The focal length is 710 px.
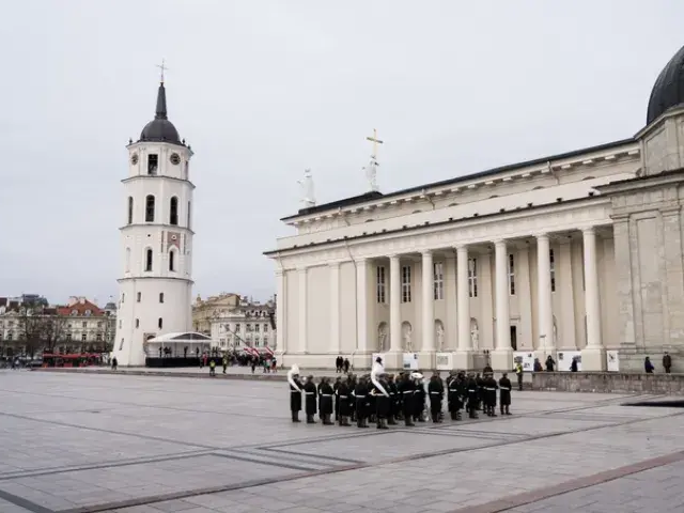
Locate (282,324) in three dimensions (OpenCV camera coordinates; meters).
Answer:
(-4.91, 5.64, 58.83)

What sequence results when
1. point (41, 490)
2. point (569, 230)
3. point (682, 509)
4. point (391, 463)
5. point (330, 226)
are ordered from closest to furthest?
1. point (682, 509)
2. point (41, 490)
3. point (391, 463)
4. point (569, 230)
5. point (330, 226)

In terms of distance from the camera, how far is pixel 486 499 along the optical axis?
8.39 metres

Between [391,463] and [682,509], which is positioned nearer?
[682,509]

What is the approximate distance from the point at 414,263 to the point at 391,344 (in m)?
6.54

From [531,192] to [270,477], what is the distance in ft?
115

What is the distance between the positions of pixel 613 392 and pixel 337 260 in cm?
3047

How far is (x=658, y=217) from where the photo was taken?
30.8 m

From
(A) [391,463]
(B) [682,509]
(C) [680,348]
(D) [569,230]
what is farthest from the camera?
(D) [569,230]

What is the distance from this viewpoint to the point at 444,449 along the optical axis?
1291 centimetres

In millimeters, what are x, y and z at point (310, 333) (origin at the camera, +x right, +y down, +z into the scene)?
(-2525, 6231, 56901)

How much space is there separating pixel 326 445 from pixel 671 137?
24.8 m

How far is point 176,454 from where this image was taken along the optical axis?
12836 mm

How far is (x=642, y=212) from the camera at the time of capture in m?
31.4

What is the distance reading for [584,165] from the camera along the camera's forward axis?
43973 mm

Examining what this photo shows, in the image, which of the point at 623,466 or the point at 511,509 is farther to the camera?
the point at 623,466

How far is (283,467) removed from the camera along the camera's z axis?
36.9 feet

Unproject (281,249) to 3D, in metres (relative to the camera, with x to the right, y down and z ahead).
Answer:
(-5.04, -0.58, 59.27)

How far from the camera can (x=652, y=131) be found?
109 feet

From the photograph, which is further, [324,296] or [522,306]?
[324,296]

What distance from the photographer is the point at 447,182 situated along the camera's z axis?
51.9 meters

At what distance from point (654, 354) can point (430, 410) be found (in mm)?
15599

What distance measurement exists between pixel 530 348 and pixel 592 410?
24.8m
